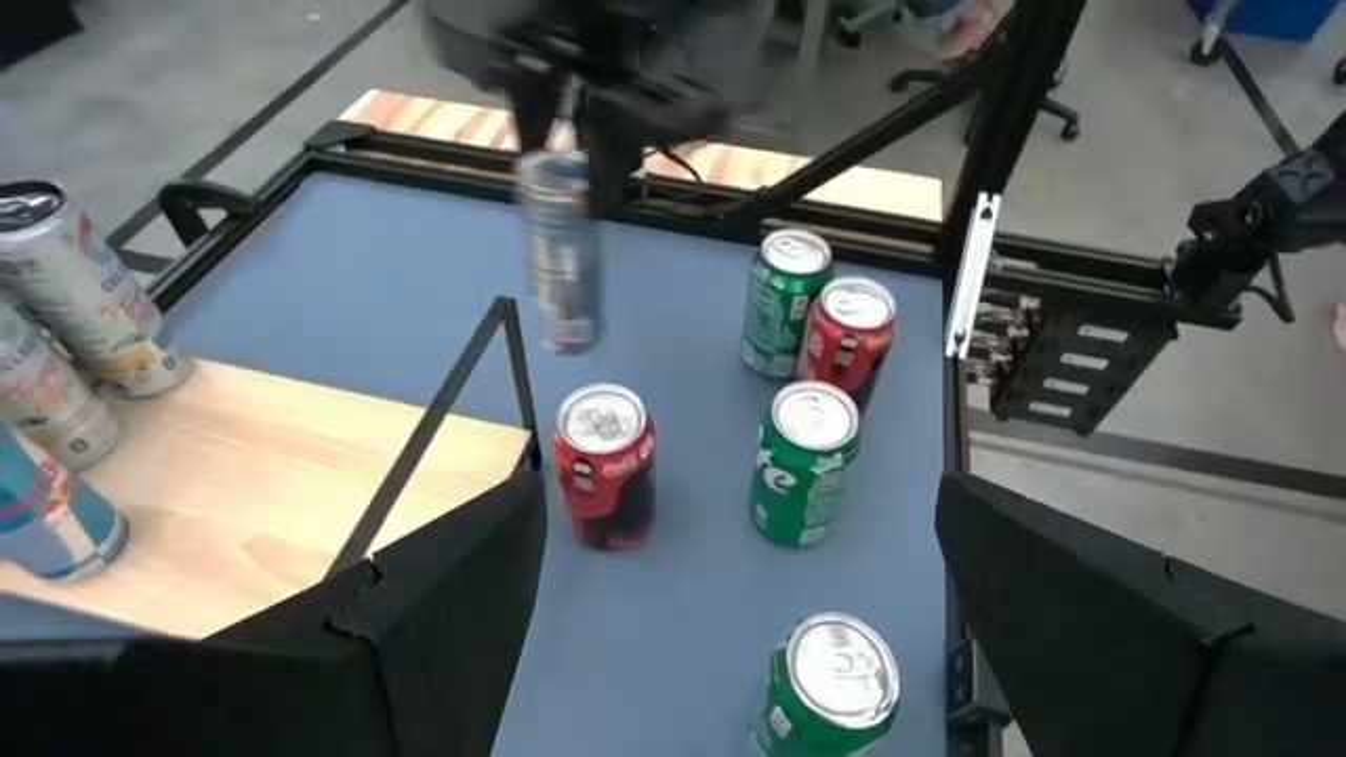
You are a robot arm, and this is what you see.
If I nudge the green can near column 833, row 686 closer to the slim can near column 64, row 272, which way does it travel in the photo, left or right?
left

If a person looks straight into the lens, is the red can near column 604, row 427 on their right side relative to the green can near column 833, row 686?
yes

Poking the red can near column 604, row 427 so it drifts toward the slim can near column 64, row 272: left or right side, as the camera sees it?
right

